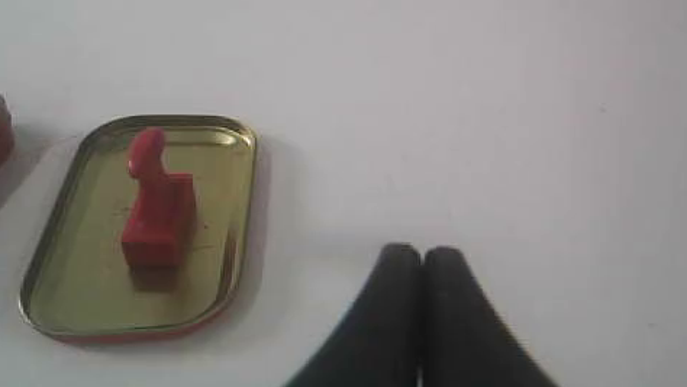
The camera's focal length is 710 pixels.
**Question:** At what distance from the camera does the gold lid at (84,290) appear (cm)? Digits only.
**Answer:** 31.0

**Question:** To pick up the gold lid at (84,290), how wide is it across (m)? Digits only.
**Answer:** 0.094

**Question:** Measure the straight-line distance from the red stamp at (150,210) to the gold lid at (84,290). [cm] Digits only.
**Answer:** 4.2

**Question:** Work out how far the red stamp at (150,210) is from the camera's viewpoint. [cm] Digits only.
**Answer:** 31.9

